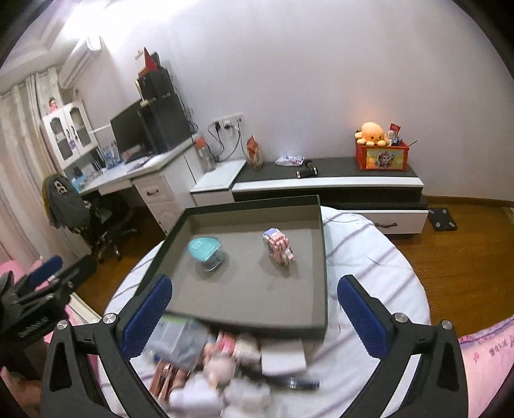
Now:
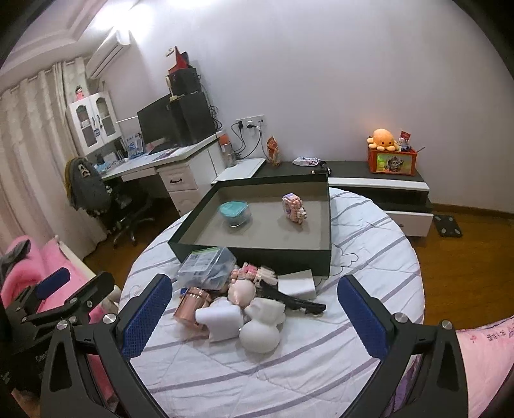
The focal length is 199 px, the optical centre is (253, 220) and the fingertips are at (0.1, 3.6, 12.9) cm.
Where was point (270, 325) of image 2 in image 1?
[254, 413]
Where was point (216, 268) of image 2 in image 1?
[186, 342]
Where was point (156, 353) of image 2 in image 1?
out of view
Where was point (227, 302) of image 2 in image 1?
[203, 382]
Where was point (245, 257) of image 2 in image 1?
[219, 326]
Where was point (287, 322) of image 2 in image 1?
[274, 400]
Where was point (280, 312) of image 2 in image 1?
[265, 398]
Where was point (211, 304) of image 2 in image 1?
[186, 382]
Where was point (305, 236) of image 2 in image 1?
[293, 285]
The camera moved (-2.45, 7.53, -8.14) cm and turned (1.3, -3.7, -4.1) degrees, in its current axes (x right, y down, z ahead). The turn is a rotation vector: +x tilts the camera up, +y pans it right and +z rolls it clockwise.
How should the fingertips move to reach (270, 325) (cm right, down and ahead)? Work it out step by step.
Match in image 1: (254, 413)
Lens distortion: too large to triangulate
Estimated depth ≈ 20.4 cm
Right of the camera ≈ 2.0 cm
Down from the camera ≈ 12.1 cm
Offset = (right, down, depth) - fingertips = (2.0, 12.1, 20.4) - (0.1, 3.6, 12.9) = (1.9, 8.5, 7.5) cm
Would closing now pinch that exact spot? no
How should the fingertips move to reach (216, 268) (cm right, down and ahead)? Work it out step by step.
Match in image 1: (186, 342)
Lens distortion: too large to triangulate
Estimated depth ≈ 25.9 cm
Right of the camera ≈ -5.0 cm
Down from the camera ≈ 6.5 cm
Offset = (right, down, depth) - fingertips = (-5.0, 6.5, 25.9) - (0.1, 3.6, 12.9) = (-5.1, 2.9, 13.0) cm
Would closing now pinch that exact spot? no
